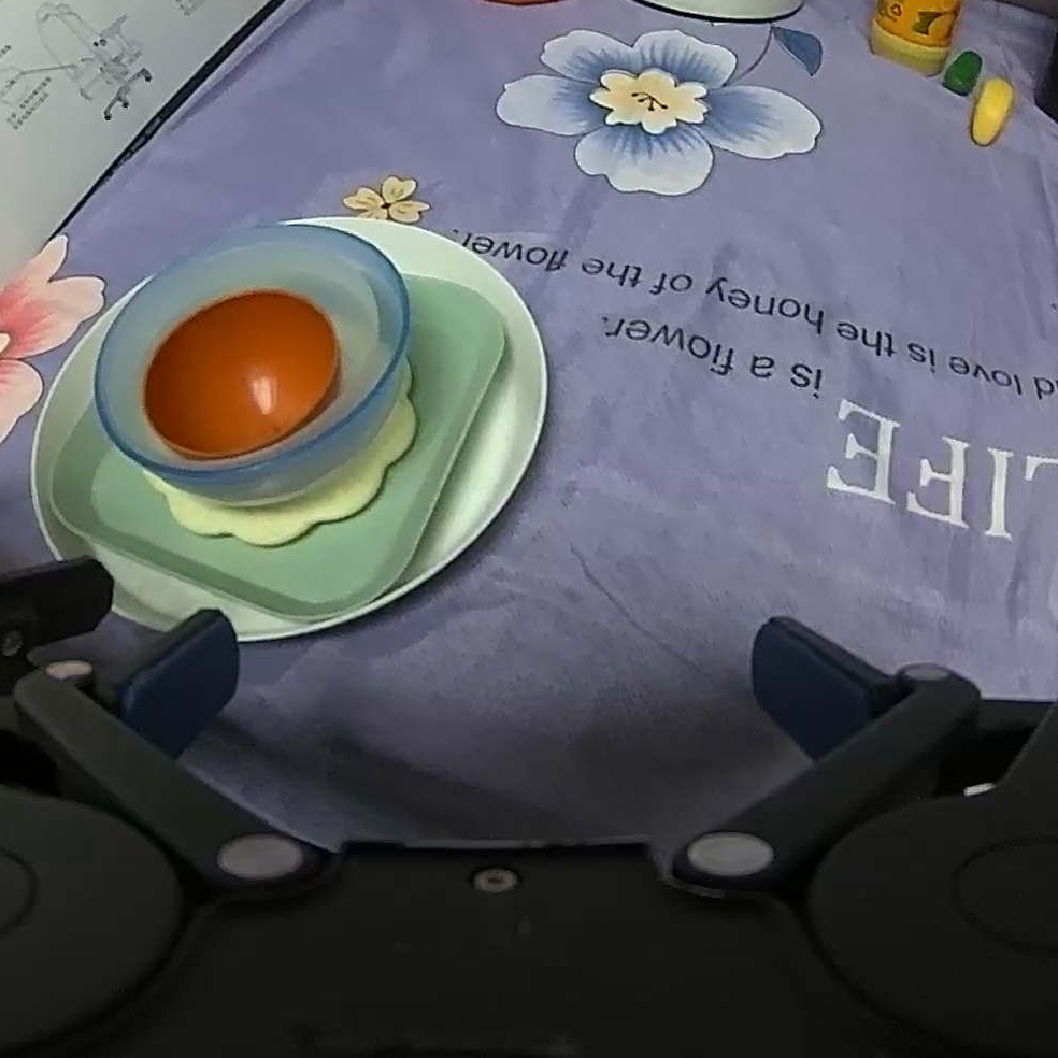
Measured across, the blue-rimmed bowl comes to 10 centimetres.
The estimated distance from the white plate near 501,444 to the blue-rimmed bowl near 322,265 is 8 centimetres.
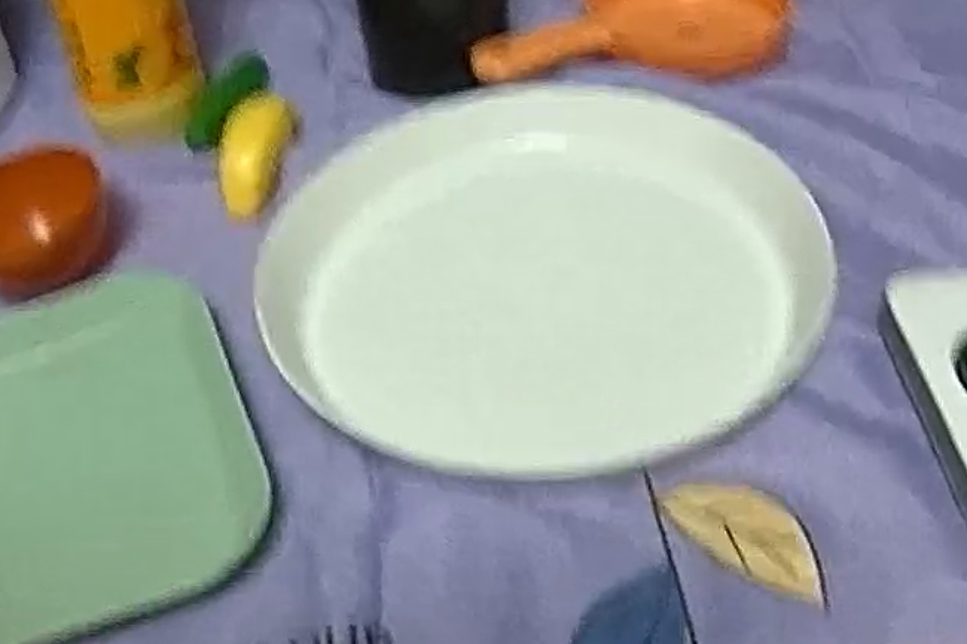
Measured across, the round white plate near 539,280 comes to 19 centimetres.
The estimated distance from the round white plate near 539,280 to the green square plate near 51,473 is 17 centimetres.
